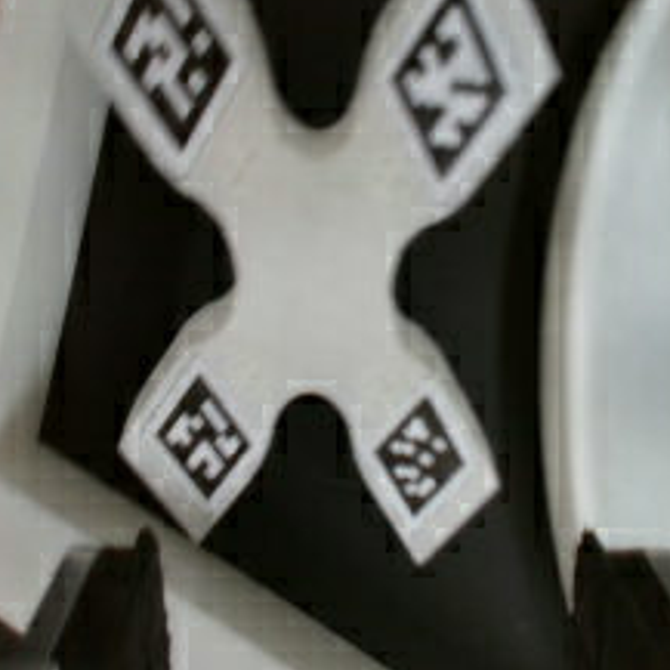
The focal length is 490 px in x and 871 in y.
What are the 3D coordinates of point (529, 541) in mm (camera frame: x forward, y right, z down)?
(167, 66, 40)

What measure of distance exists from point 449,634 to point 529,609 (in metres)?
0.028

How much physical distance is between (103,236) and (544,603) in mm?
164

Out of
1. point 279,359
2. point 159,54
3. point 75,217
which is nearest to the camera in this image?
point 159,54

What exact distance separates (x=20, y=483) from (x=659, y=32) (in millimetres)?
211

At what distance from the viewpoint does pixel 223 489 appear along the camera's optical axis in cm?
14.9

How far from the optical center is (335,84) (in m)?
0.164

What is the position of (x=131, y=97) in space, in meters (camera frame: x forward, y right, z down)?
(0.114, -0.047, -0.031)

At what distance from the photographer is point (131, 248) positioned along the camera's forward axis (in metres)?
0.163

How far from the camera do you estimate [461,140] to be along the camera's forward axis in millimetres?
116

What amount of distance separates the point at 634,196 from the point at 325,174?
11.3cm

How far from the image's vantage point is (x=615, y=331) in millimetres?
164

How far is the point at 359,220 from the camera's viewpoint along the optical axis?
12.3 cm

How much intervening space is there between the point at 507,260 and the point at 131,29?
12.1 centimetres

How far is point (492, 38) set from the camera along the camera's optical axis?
110 mm

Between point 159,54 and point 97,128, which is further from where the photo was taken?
point 97,128

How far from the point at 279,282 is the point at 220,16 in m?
0.039

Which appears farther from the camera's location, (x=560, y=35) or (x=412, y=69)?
(x=560, y=35)

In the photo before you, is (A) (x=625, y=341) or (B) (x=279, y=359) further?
(A) (x=625, y=341)

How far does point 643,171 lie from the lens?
164 mm

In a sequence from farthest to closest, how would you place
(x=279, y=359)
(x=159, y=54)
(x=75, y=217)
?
(x=75, y=217)
(x=279, y=359)
(x=159, y=54)

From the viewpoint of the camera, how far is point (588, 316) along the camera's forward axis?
15.3 centimetres

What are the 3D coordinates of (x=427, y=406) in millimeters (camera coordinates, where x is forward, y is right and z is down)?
(140, 27, 12)
